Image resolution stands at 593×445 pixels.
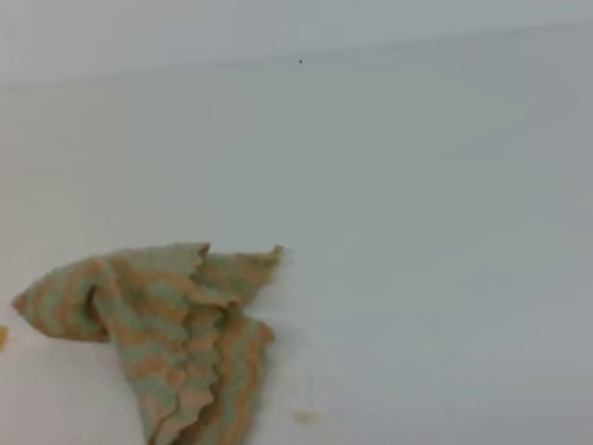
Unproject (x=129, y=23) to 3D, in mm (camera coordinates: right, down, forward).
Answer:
(-112, -134, 594)

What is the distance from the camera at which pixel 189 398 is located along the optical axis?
0.335m

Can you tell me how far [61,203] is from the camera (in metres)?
0.501

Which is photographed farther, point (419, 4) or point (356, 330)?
point (419, 4)

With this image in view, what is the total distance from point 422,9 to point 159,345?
33.2cm

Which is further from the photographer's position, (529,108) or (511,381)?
(529,108)

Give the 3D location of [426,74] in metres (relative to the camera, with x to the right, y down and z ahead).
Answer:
(0.087, -0.100, 0.581)

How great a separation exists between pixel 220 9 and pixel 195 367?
0.312m

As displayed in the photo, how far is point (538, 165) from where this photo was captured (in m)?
0.487

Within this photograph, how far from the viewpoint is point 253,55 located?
0.607 m

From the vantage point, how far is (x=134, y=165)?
526mm

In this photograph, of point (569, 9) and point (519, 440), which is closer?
point (519, 440)

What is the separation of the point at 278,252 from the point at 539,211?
0.462 ft

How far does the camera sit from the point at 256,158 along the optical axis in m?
0.518

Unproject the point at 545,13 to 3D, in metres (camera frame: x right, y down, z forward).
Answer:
(0.168, -0.141, 0.585)

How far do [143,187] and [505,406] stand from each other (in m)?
0.252

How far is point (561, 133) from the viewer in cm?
51.0

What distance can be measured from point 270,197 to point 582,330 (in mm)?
186

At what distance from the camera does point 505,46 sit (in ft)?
1.944

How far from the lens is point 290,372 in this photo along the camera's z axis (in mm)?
368

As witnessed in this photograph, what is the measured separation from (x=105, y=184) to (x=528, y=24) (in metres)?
0.304
